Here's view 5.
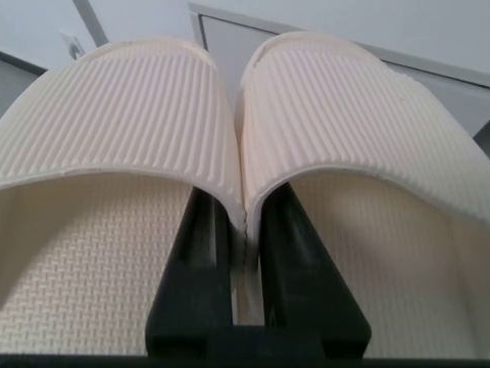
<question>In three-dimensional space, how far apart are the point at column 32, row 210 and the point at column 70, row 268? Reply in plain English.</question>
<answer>About 32mm, straight-line.</answer>
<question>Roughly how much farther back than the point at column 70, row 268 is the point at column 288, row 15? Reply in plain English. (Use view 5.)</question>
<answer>191mm farther.</answer>
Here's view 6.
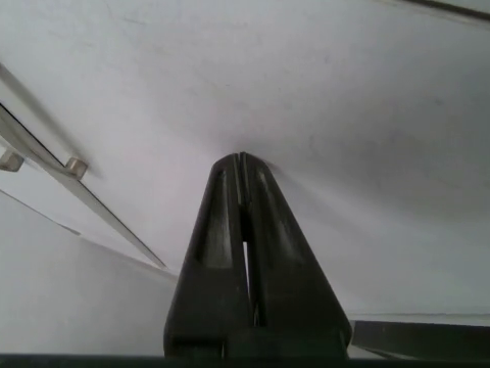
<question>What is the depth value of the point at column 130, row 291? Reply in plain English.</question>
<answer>About 862mm from the camera.</answer>
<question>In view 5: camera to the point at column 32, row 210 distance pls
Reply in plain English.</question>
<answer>The point at column 32, row 210 sits about 136mm away.</answer>
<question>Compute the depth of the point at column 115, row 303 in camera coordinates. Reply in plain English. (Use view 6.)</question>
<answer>The camera is 850mm from the point at column 115, row 303.</answer>
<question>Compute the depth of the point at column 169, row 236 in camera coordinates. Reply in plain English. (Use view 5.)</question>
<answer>Roughly 139mm.</answer>
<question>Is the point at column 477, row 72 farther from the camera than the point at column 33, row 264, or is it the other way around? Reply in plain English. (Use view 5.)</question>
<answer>That's the point at column 477, row 72.</answer>
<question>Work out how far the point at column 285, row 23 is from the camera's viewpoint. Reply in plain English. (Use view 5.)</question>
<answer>The depth is 315mm.</answer>
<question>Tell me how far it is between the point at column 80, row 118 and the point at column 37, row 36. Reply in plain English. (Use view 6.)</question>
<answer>Looks like 50mm.</answer>
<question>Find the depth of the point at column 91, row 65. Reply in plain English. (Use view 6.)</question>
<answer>It's roughly 119mm from the lens.</answer>
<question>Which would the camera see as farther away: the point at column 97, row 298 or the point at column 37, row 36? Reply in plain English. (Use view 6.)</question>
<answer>The point at column 97, row 298 lies farther out.</answer>
